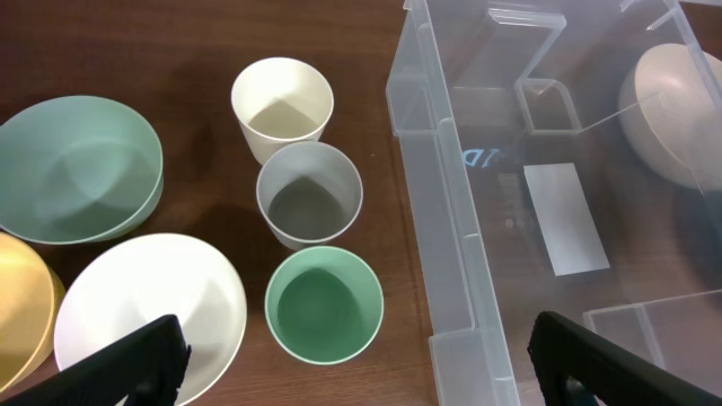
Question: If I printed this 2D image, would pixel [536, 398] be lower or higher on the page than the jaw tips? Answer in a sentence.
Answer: Pixel [536, 398] is lower in the 2D image.

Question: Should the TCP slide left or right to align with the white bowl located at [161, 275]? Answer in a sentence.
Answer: With the gripper as reference, the white bowl located at [161, 275] sits to the left.

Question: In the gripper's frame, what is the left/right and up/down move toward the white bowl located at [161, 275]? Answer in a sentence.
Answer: Aligning the claw with the white bowl located at [161, 275] in the end effector's frame takes 159 millimetres left and 106 millimetres down.

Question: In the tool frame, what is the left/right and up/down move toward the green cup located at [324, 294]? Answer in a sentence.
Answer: The alignment correction needed for the green cup located at [324, 294] in the tool frame is 33 millimetres left and 138 millimetres down.

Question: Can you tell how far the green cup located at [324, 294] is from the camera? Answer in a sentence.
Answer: The green cup located at [324, 294] is at a depth of 317 millimetres.

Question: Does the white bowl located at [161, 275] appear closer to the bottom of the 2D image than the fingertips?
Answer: No.

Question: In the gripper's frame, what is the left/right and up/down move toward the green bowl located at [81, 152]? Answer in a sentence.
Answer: The in-plane displacement from the gripper axis to the green bowl located at [81, 152] amounts to 244 millimetres left and 26 millimetres down.

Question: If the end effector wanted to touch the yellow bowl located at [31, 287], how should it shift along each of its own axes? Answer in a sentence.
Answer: In the end effector's own frame, reaching the yellow bowl located at [31, 287] takes a move of 250 millimetres left, 104 millimetres down and 147 millimetres forward.

